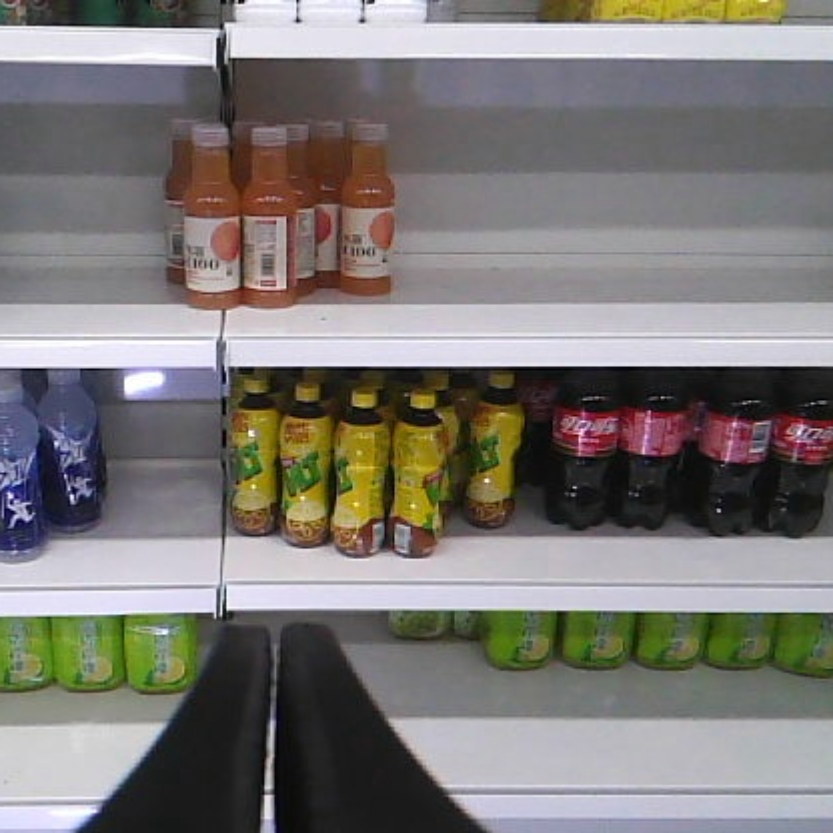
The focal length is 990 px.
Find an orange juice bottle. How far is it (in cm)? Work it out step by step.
Position in the image: (367, 229)
Opposite edges: (367, 123), (367, 295)
Apparent span = 295 - 123 = 172 px
True span ≈ 19.8 cm
Distance from the camera = focal length × true span / apparent span = 990 × 19.8 / 172 = 114.0 cm
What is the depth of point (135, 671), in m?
1.367
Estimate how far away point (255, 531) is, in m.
1.259
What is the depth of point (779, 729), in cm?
130.9
